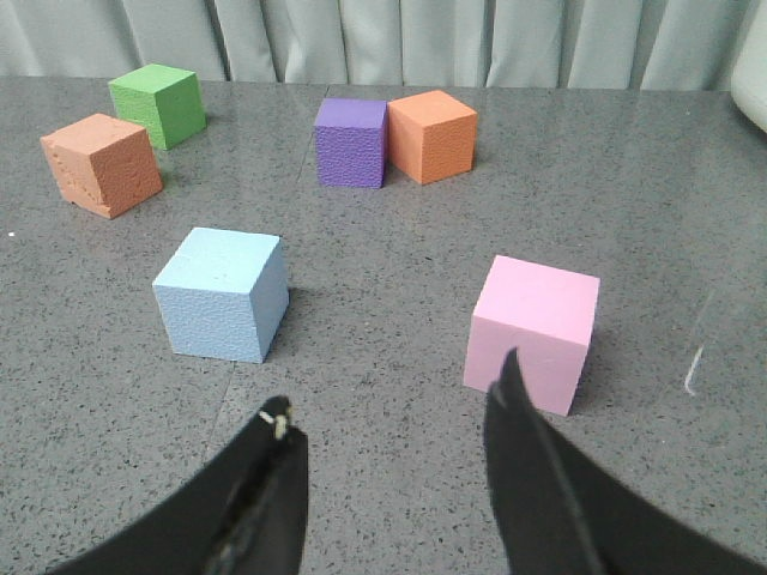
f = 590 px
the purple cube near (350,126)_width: 0.062 meters
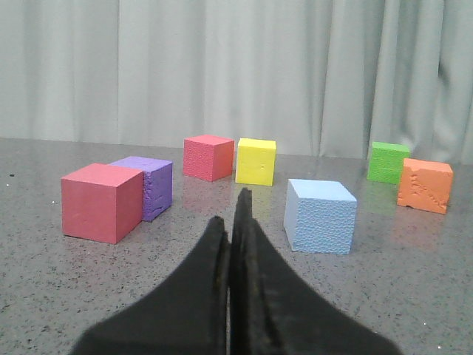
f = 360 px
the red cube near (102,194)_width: 0.080 meters
